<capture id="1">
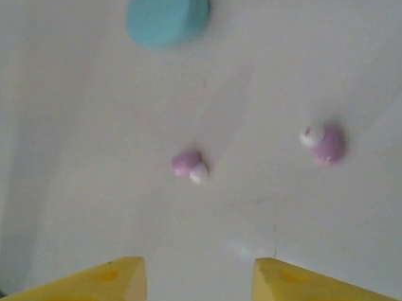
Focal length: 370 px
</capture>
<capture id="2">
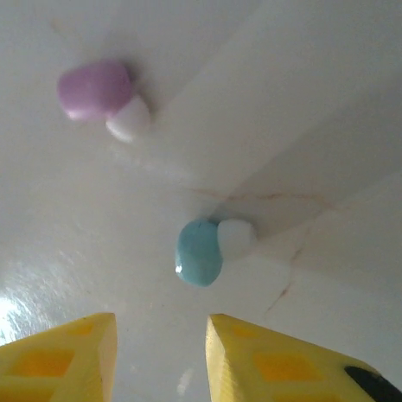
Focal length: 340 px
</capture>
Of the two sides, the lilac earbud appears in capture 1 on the right.
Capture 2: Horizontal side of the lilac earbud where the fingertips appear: right
